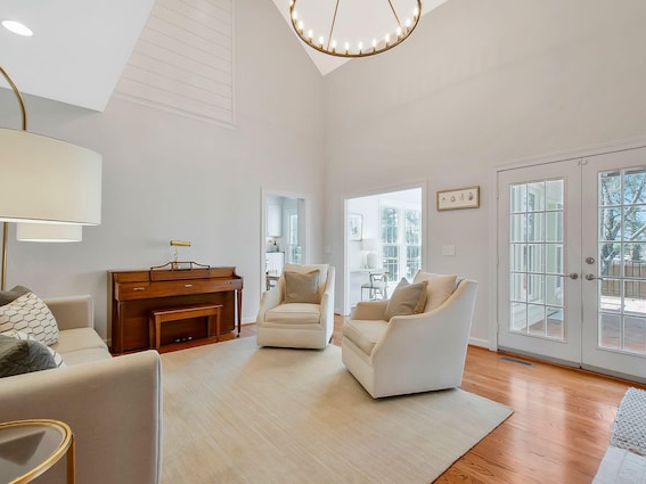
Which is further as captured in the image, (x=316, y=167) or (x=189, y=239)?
(x=316, y=167)

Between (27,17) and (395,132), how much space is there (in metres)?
3.75

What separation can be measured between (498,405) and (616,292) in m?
1.62

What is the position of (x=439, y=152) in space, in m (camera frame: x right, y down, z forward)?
(1.46, -1.12, 3.97)

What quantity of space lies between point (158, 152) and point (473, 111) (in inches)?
150

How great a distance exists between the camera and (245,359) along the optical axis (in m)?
3.22

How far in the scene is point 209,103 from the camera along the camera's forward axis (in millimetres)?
4489

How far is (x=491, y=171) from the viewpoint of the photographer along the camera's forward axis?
3.49 meters

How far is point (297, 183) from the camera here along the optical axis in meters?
5.33

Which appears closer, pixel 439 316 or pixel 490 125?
pixel 439 316

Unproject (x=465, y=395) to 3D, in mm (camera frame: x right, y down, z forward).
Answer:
(1084, 1169, 2406)

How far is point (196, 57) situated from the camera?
4412 millimetres

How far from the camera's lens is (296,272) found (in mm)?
3943

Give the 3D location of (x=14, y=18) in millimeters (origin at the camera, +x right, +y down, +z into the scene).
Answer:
(-2022, -1464, 2172)

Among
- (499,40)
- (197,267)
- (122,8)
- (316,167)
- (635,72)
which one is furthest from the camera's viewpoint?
(316,167)

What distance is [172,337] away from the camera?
393 cm

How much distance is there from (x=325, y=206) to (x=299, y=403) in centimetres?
380

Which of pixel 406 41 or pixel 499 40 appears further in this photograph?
pixel 406 41

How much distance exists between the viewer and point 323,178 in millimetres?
5694

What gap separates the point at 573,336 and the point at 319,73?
17.6 ft

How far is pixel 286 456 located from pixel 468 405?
4.37ft

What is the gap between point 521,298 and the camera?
10.9ft

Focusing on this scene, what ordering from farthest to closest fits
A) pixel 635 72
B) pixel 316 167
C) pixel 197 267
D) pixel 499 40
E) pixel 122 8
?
pixel 316 167 > pixel 197 267 > pixel 499 40 > pixel 635 72 > pixel 122 8
